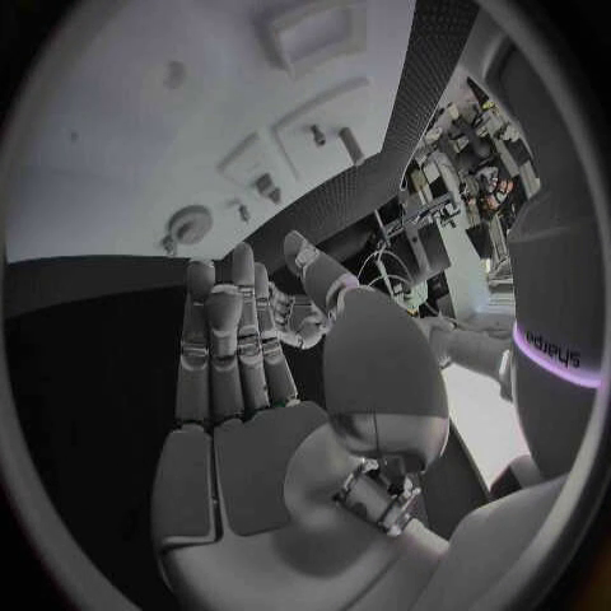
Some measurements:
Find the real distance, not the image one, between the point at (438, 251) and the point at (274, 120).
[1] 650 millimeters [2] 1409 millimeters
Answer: [2]
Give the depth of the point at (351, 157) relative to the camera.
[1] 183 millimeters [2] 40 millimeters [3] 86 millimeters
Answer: [1]
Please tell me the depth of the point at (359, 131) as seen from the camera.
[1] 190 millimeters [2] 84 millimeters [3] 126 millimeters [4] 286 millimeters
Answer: [1]
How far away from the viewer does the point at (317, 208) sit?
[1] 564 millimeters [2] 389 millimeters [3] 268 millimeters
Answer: [2]
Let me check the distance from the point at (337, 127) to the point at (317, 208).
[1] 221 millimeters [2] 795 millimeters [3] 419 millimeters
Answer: [1]
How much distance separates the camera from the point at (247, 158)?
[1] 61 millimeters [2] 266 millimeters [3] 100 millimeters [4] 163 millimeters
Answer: [4]
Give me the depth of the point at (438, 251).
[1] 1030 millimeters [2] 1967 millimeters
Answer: [1]
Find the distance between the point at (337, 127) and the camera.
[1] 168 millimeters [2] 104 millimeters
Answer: [1]
